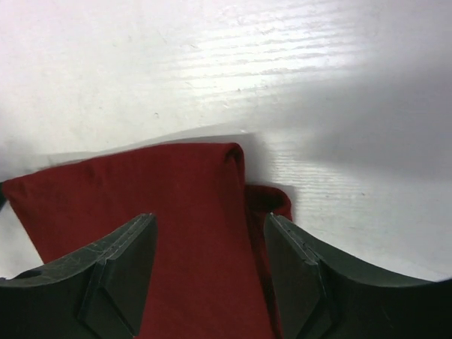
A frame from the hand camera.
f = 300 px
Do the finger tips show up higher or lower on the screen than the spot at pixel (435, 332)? Higher.
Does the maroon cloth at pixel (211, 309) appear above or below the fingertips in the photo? Below.
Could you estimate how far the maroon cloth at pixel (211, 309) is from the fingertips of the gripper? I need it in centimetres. 13 centimetres.
